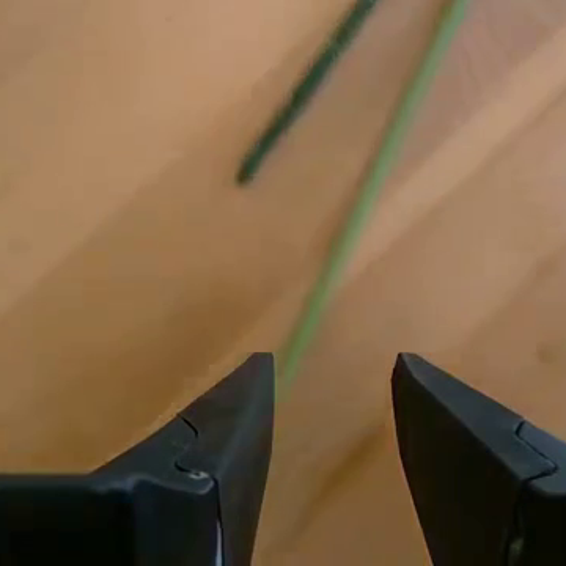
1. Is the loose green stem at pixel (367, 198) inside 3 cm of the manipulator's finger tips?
No
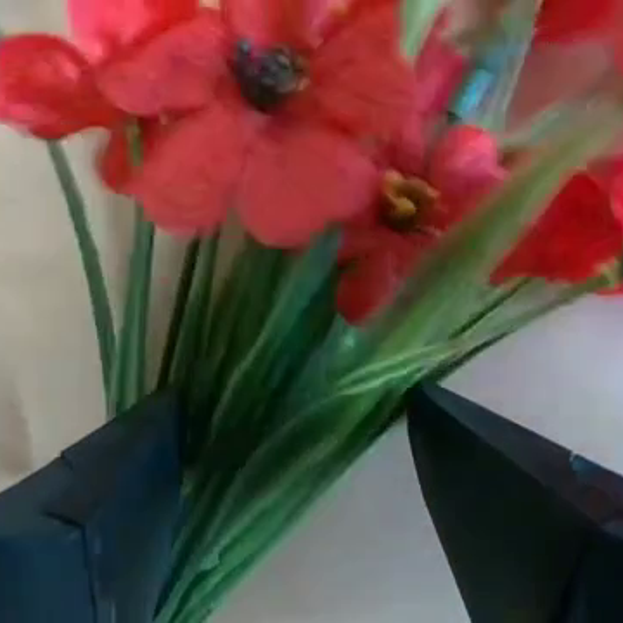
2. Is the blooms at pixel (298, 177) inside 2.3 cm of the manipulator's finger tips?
No
